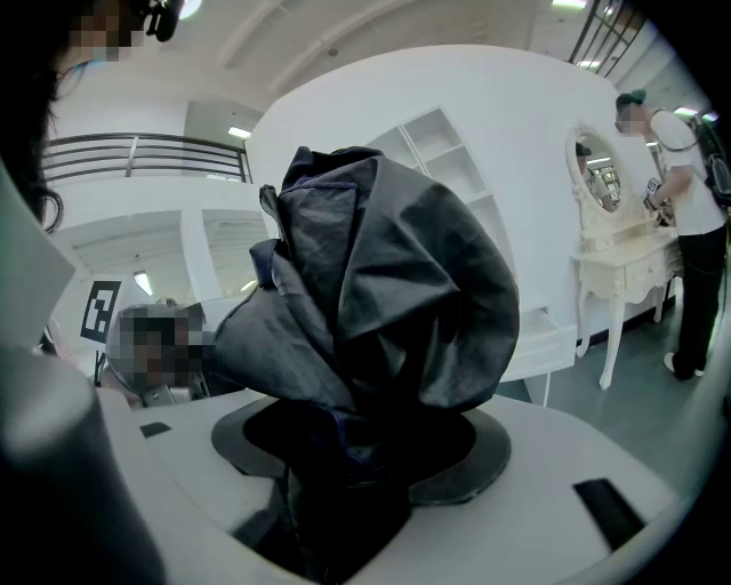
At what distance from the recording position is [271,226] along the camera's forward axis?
1.940m

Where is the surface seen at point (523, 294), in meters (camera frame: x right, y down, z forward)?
(0.918, 0.015, 0.791)

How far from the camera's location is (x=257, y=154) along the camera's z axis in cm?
170.2

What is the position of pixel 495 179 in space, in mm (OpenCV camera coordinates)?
(770, -660, 771)

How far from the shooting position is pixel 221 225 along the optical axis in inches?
65.65

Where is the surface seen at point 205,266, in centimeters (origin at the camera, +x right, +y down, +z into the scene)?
(-145.3, -22.6, 123.5)

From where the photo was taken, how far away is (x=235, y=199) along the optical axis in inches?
63.61

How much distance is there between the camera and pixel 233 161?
1.756 metres

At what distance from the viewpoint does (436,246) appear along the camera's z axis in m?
0.081

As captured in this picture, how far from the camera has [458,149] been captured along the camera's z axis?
2.442 ft

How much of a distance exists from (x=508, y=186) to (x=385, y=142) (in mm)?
859

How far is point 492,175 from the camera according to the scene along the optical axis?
2.581 feet

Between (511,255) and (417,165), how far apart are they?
750mm

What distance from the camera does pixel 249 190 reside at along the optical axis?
1776 millimetres
